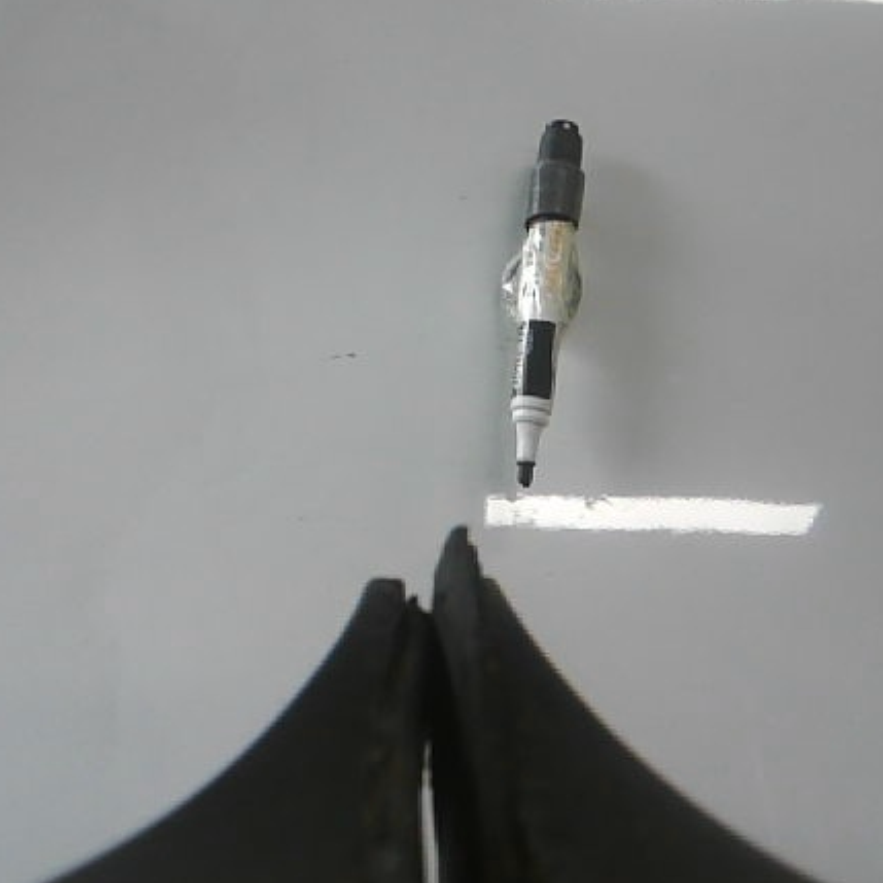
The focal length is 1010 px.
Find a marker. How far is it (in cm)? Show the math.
Position in the image: (542, 289)
Endpoints: (502, 303), (576, 305)
Size in pixels = sqrt((576 - 502)^2 + (305 - 303)^2) = 74 px
True size: about 2.7 cm
Depth = focal length * true size / size in pixels = 1010 * 2.7 / 74 = 36.9 cm
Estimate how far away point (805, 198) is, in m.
0.393
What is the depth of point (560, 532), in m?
0.368
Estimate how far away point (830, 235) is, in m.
0.390
